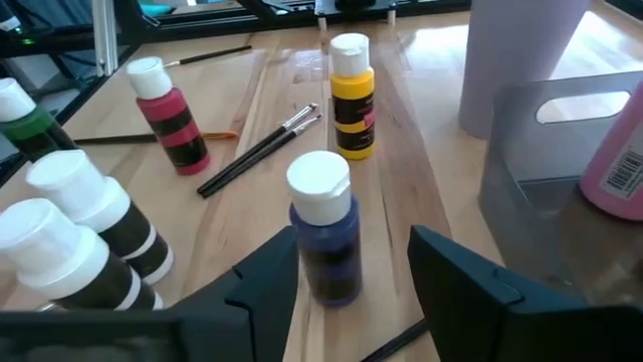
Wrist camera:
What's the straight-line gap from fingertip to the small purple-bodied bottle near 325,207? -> 0.028 m
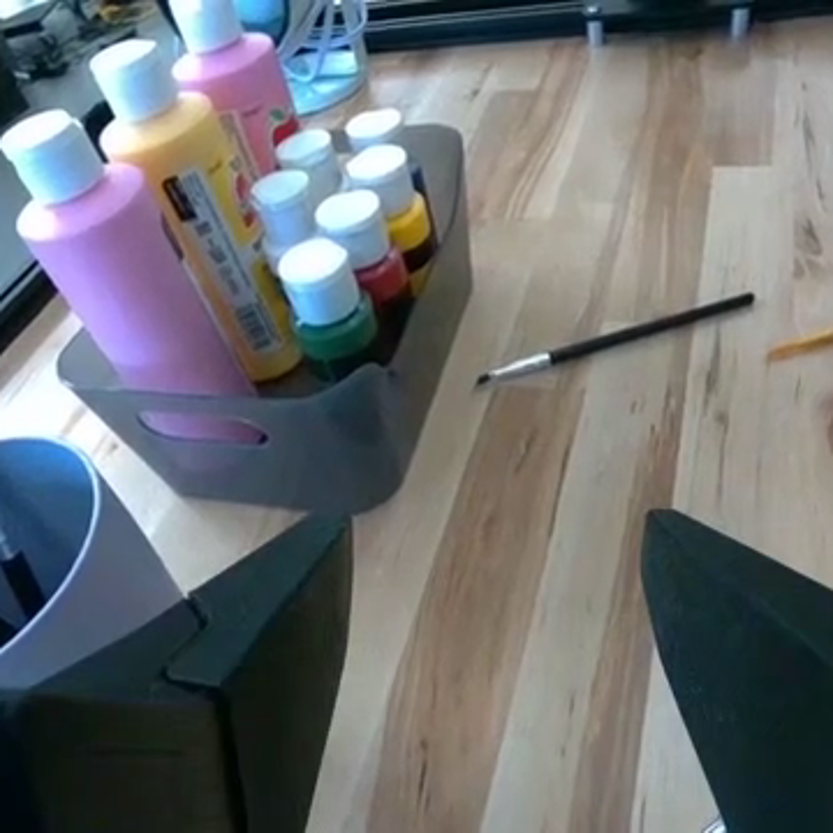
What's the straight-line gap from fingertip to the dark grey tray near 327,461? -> 0.195 m
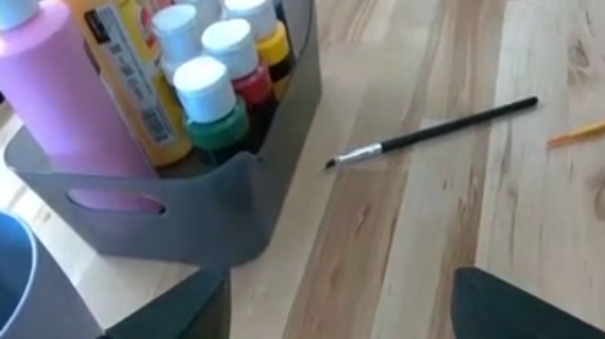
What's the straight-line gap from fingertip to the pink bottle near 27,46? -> 0.218 m
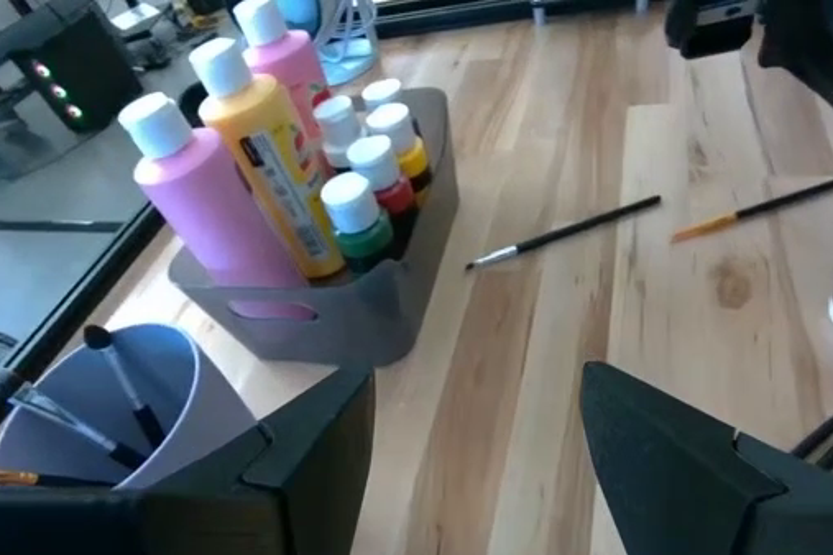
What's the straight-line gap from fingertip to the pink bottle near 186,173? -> 0.218 m
